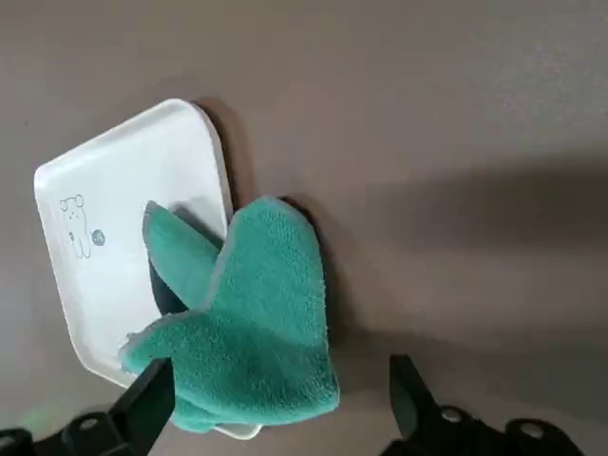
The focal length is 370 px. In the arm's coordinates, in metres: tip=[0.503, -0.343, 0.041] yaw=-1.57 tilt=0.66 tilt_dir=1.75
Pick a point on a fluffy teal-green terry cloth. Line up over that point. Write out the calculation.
Fluffy teal-green terry cloth: at (248, 351)
Where the gripper would land: (300, 347)
Offset right in the picture ≈ -0.028 m
Offset up in the picture ≈ -0.010 m
Picture right, in the arm's axes = (cos(yaw), sin(yaw)) = (cos(-1.57), sin(-1.57)) = (0.001, -1.000)
Picture up, in the arm's axes = (-sin(yaw), cos(yaw)) = (1.000, 0.001)
Move = offset right × picture right + offset up × picture up = -0.028 × (0.001, -1.000) + (-0.010) × (1.000, 0.001) = (-0.010, 0.028) m
Goal = tip + move = (0.503, -0.343) + (-0.010, 0.028) = (0.493, -0.315) m
Distance to move = √((-0.010)² + 0.028²) = 0.030 m
Lined up before moving (within 0.02 m)? 0.030 ≥ 0.02, so no
